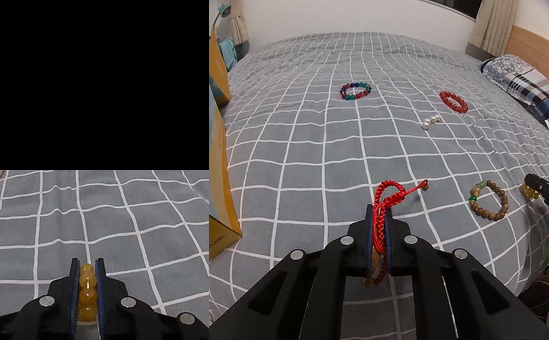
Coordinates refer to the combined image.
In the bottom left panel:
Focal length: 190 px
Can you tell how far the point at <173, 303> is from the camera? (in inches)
5.4 inches
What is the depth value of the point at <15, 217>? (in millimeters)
178 millimeters
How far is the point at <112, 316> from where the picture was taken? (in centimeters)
7.5 centimeters
